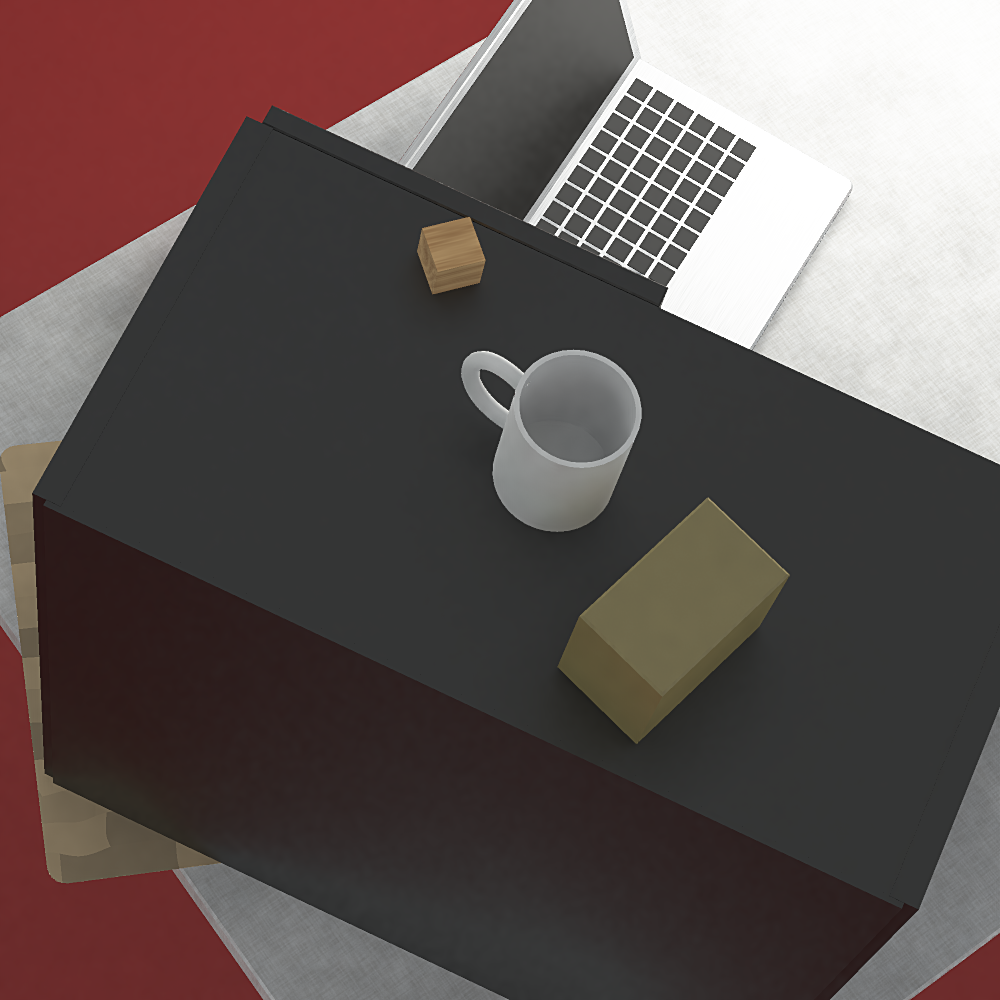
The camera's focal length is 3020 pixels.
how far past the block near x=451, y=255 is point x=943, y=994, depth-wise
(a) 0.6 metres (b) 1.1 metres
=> b
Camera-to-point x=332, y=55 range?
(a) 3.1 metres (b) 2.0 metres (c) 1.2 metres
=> a
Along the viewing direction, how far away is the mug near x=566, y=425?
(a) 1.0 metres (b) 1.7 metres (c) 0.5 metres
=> b
